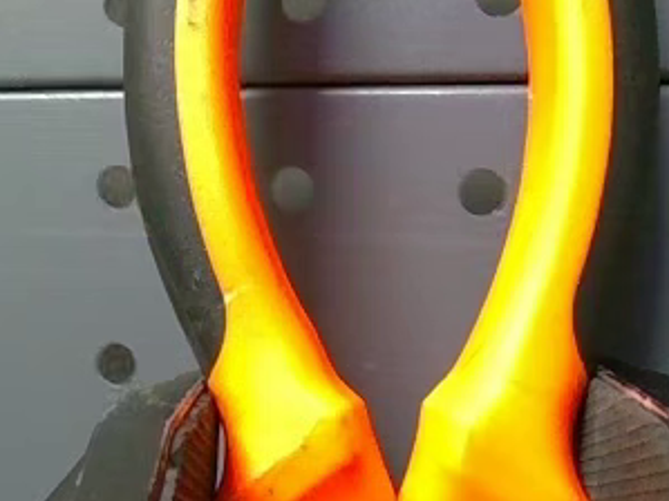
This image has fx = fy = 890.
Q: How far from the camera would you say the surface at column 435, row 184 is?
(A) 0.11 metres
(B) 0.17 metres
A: (A)
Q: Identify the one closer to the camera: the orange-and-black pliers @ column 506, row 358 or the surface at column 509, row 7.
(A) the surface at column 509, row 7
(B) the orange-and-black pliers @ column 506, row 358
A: (B)
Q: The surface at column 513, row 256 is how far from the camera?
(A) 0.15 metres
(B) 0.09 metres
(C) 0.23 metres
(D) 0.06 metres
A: (B)
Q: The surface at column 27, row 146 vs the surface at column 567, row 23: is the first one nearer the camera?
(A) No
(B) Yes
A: (A)
